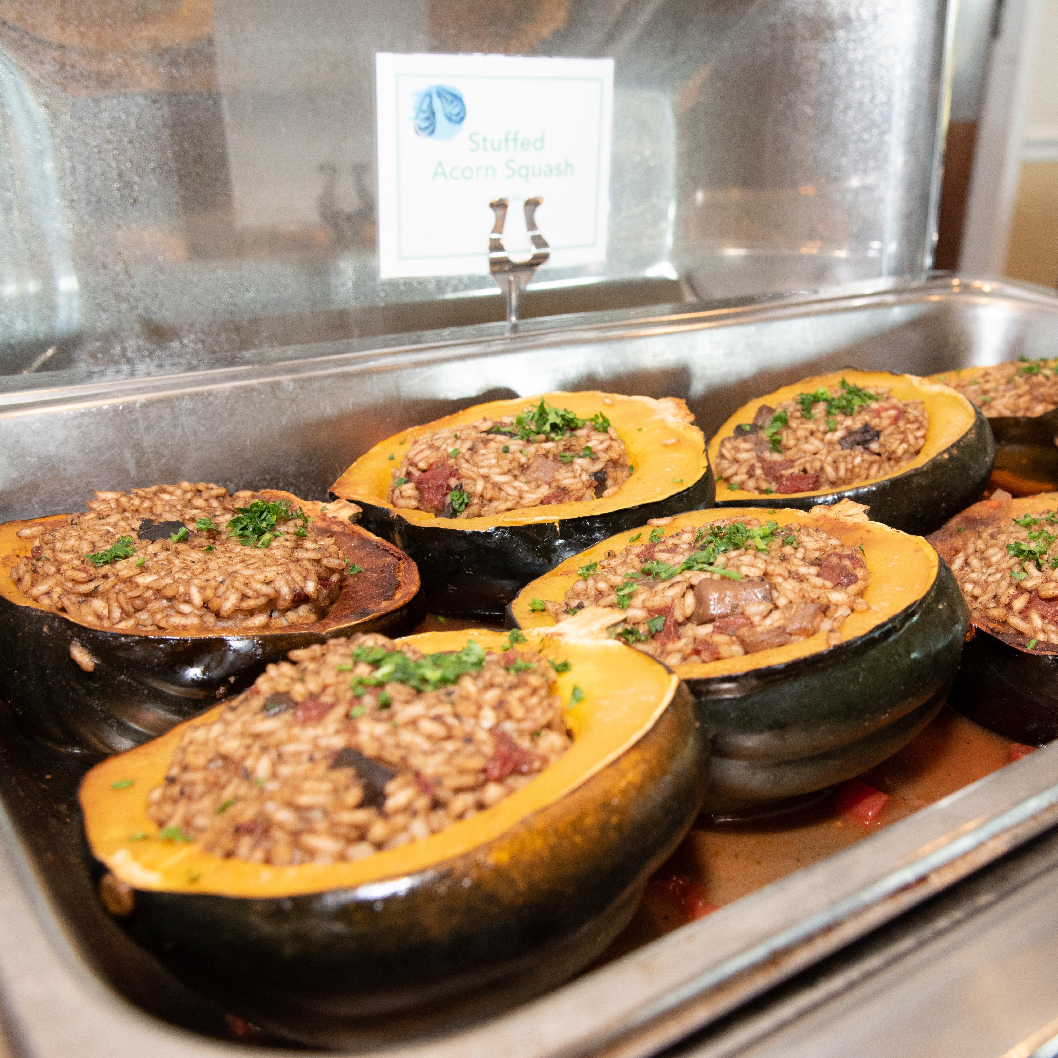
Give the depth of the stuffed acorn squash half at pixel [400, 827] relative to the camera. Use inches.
9.8in.
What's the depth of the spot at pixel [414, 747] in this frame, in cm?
26.4cm.
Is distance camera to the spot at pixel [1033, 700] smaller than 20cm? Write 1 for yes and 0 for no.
0
